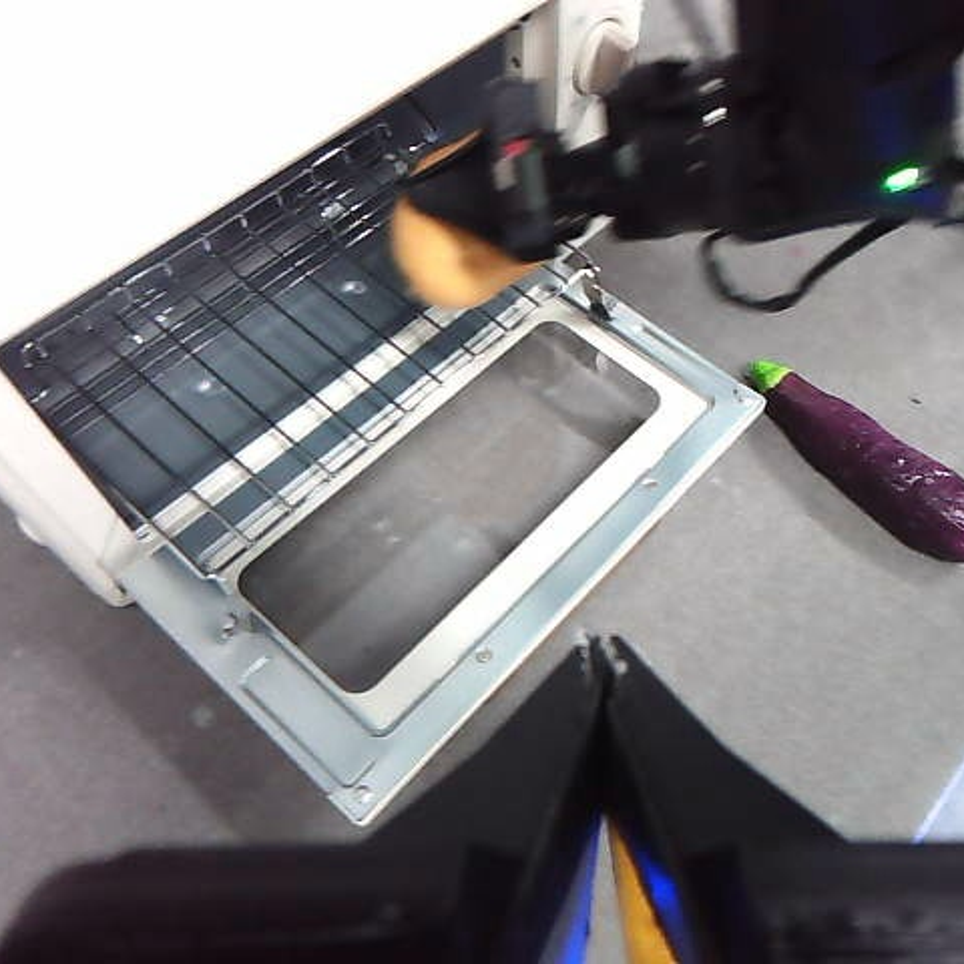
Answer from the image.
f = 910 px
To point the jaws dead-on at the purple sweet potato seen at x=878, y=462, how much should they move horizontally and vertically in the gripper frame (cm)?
14.8 right, 9.1 down
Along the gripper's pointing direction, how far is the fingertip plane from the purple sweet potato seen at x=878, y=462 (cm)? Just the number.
35.9
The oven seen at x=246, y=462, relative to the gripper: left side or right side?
left
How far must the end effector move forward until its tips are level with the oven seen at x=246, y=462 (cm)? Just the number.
32.3
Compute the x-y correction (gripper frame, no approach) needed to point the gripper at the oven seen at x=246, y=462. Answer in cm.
17.7 left, 7.8 down
